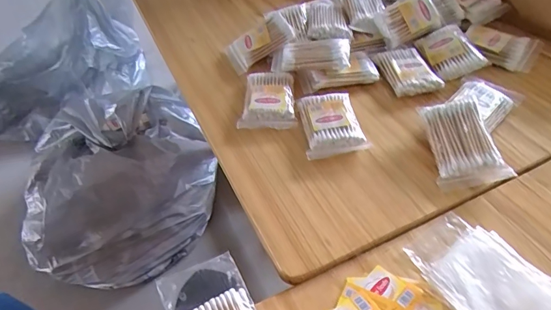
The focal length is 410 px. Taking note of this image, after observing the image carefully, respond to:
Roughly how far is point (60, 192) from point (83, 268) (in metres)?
0.169

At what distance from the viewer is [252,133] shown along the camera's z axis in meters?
0.451

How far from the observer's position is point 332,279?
1.128 ft

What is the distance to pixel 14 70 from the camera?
3.731 ft

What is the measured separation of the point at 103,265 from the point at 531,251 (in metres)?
0.754

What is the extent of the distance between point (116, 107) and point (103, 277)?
35.6 cm

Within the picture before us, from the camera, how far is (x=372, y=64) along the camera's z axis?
19.97 inches

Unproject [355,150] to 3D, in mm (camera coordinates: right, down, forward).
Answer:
(80, -5, 417)

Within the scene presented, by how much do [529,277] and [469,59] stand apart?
26.6 cm

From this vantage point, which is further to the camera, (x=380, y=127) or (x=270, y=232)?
(x=380, y=127)

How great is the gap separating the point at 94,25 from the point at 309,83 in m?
0.967

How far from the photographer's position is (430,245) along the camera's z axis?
1.157 ft

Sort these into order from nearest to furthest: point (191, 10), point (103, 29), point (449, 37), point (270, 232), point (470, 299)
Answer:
point (470, 299) → point (270, 232) → point (449, 37) → point (191, 10) → point (103, 29)

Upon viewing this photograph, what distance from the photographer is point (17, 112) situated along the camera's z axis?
1.252 meters

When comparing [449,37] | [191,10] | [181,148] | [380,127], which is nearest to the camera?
[380,127]

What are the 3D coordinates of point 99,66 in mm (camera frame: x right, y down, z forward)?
(-529, -267, 1242)

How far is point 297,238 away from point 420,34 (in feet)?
1.057

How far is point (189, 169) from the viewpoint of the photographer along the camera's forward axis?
3.065ft

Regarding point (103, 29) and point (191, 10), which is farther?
point (103, 29)

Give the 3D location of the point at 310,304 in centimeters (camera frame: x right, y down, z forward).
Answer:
(2.8, 11.9, 32.9)

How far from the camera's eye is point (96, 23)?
1208 mm

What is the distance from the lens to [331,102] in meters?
0.457

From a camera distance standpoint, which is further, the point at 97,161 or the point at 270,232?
the point at 97,161
